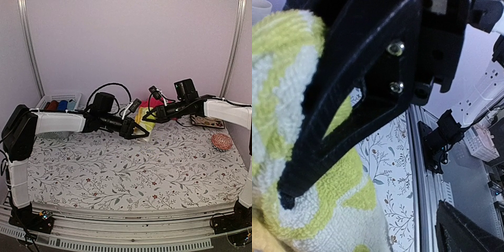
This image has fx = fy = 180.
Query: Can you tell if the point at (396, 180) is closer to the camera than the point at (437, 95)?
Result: yep
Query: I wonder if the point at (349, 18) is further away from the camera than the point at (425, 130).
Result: nope
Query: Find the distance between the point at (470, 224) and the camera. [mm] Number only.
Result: 68
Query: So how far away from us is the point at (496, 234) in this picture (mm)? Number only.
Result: 523
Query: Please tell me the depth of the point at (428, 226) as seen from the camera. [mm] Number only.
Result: 359
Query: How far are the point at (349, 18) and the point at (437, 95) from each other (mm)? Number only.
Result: 713
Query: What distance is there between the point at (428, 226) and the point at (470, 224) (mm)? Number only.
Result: 351
